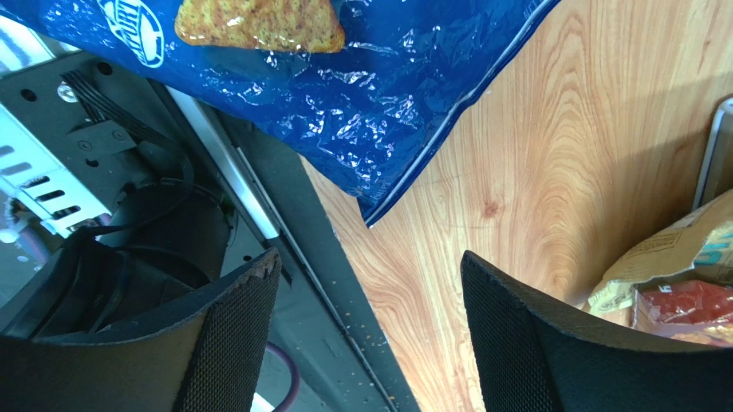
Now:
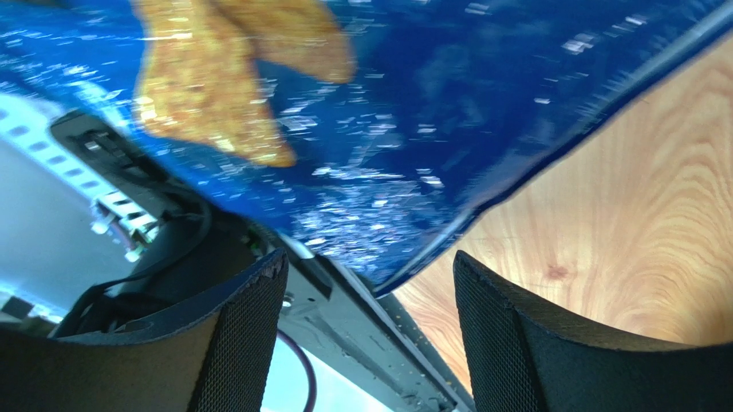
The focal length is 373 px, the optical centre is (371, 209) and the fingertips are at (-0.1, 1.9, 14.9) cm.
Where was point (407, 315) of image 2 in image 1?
[363, 296]
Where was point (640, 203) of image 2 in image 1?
[541, 128]
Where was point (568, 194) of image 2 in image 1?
[497, 124]
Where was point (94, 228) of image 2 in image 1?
[2, 237]
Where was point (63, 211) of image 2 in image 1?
out of view
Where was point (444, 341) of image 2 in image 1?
[395, 325]
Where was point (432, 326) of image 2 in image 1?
[386, 306]
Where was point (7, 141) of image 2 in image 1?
out of view
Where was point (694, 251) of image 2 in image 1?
[575, 168]
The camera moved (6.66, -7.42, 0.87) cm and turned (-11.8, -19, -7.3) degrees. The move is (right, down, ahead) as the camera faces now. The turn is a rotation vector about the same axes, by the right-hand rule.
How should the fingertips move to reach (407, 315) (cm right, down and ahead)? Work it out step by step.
Match in image 1: (363, 296)
Lens distortion: small
Without the rotation = (363, 296) rotated by (11.8, 19, 7.3) degrees = (483, 226)
Disparity in y = 226 − 315 = -89 px
Pixels from centre = 226 − 209 = 17 px
Depth = (focal length × move down − pixels from centre × move ahead) ÷ disparity = (373 × (-7.42) − 17 × 0.87) ÷ (-89) = (-2767.66 − 14.79) ÷ (-89) = -2782.45 ÷ (-89) = 31.3 cm
Right of the camera = (x − centre x) × depth ÷ focal length = (407 − 371) × 31.3 ÷ 373 = 3.0 cm
Down from the camera = (y − centre y) × depth ÷ focal length = (315 − 209) × 31.3 ÷ 373 = 8.9 cm
From the fingertips = (right, down, depth) − fingertips = (3.0, 8.9, 31.3) − (-0.1, 1.9, 14.9) = (3.1, 7.0, 16.4) cm
Between the fingers? no
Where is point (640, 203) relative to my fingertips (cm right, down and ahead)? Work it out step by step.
Match in image 1: (541, 128)
Lens distortion: small
Without the rotation = (541, 128) rotated by (11.8, 19, 7.3) degrees = (768, 48)
Disparity in y = 48 − 203 = -155 px
Pixels from centre = 48 − 209 = -161 px
Depth = (focal length × move down − pixels from centre × move ahead) ÷ disparity = (373 × (-7.42) − (-161) × 0.87) ÷ (-155) = (-2767.66 − (-140.07)) ÷ (-155) = -2627.59 ÷ (-155) = 17.0 cm
Right of the camera = (x − centre x) × depth ÷ focal length = (640 − 371) × 17.0 ÷ 373 = 12.3 cm
Down from the camera = (y − centre y) × depth ÷ focal length = (203 − 209) × 17.0 ÷ 373 = -0.3 cm
From the fingertips = (right, down, depth) − fingertips = (12.3, -0.3, 17.0) − (-0.1, 1.9, 14.9) = (12.4, -2.2, 2.1) cm
Between the fingers? no
